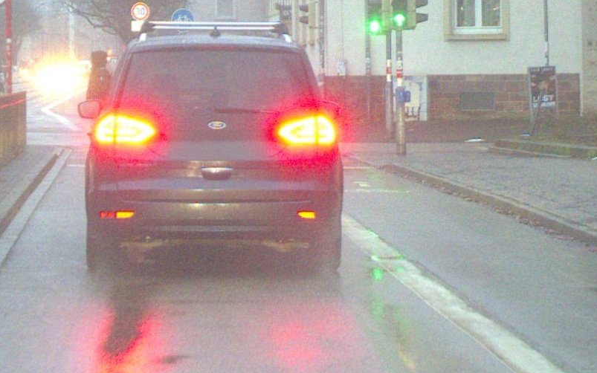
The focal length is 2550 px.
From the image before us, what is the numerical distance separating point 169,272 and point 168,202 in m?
0.60

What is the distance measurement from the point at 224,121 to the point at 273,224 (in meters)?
0.77

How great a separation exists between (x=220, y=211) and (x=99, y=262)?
121cm

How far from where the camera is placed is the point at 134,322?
17304mm

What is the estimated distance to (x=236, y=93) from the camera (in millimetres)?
17318

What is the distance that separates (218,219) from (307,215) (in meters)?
0.62

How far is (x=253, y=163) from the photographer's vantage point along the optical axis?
56.7 ft

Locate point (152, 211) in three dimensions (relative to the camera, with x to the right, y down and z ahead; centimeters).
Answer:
(-99, 17, 1728)

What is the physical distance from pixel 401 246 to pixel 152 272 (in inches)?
130

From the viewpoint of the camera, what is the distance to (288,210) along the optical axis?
17.3 metres

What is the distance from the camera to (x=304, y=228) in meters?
17.2

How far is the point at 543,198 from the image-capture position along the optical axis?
26006 mm

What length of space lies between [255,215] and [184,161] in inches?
23.7

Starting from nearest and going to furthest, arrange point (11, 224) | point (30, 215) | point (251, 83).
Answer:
point (251, 83) → point (11, 224) → point (30, 215)

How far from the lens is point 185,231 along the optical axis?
17.3 m

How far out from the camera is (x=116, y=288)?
1710cm

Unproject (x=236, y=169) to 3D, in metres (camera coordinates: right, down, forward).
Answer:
(-0.42, -0.11, 17.19)

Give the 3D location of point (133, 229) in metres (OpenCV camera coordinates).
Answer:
(-1.11, 0.29, 17.22)

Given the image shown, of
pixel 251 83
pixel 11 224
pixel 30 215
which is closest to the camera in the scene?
pixel 251 83

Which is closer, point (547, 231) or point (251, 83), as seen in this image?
point (251, 83)

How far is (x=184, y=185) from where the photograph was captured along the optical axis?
17.2 meters

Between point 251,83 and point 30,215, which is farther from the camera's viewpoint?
point 30,215
